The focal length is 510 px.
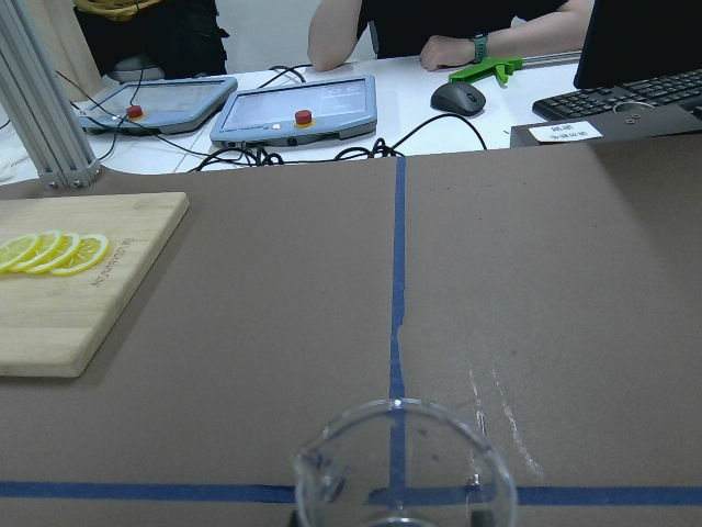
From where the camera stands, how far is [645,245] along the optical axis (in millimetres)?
423

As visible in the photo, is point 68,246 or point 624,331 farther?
point 68,246

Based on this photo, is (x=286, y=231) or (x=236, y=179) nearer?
(x=286, y=231)

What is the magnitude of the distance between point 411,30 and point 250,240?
87.1cm

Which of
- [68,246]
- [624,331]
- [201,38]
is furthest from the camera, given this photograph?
[201,38]

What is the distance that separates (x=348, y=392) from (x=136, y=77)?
4.636 feet

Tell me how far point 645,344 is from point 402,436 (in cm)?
18.9

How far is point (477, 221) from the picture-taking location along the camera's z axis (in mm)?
476

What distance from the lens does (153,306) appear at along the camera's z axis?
1.424ft

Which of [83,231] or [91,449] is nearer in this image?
[91,449]

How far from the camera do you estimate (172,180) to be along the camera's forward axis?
60.6 centimetres

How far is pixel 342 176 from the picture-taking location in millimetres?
569

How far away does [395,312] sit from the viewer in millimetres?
395

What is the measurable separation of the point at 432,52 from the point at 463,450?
97.4 cm

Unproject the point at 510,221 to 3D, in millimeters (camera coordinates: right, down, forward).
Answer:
(147, -38, 470)

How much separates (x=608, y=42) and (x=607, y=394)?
0.421 m

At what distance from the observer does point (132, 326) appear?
41.7 centimetres

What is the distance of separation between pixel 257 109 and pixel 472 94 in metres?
0.394

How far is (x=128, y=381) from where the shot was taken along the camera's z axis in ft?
1.221

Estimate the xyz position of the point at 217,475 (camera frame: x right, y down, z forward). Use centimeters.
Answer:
(-8.1, 12.9, 30.6)

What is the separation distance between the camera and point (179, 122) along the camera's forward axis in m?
0.958

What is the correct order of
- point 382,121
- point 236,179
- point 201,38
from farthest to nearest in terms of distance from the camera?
1. point 201,38
2. point 382,121
3. point 236,179

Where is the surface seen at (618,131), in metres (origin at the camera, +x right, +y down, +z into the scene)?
(0.339, -0.167, 0.647)
